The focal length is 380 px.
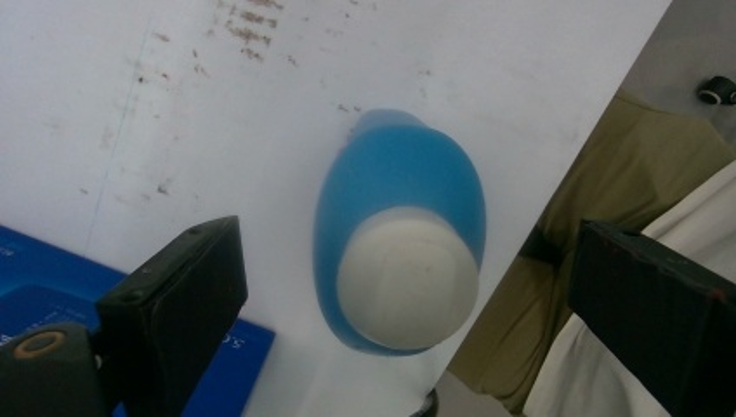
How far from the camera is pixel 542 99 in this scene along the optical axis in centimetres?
25.4

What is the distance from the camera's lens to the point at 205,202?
272 mm

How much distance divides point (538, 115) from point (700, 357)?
0.222 meters

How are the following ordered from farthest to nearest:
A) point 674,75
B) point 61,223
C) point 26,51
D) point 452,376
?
1. point 674,75
2. point 452,376
3. point 61,223
4. point 26,51

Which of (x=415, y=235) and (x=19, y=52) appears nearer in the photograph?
(x=415, y=235)

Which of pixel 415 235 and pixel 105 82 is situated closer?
pixel 415 235

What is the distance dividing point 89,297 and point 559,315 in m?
0.426

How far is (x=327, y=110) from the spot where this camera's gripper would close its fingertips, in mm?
165

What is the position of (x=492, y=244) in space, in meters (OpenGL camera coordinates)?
(0.093, -0.026, -0.282)

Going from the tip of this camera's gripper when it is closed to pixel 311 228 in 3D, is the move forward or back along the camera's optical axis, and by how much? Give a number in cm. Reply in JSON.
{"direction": "forward", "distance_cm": 16.5}

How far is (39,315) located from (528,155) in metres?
0.325

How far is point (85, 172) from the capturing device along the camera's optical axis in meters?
0.267

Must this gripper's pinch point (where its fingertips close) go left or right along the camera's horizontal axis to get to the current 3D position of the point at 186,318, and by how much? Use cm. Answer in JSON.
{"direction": "left", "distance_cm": 4.4}

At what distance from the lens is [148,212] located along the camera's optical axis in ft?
0.901

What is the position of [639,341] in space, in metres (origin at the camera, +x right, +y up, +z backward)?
(0.054, -0.026, -0.074)

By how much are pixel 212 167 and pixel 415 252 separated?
0.223 metres

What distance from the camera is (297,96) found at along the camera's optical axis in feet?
0.832

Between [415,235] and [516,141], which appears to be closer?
[415,235]

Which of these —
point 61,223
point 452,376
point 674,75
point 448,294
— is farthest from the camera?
point 674,75

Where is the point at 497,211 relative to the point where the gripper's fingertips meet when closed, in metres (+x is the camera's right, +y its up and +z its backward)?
(0.085, 0.006, -0.161)

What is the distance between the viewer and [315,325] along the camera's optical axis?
11.88 inches

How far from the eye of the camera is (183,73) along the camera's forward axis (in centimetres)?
24.9

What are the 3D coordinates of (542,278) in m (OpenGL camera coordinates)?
(0.205, -0.081, -0.441)

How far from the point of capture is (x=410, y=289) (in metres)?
0.081

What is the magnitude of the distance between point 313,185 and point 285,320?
11.3cm

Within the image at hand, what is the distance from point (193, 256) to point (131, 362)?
0.022 meters

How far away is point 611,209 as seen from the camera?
1.233ft
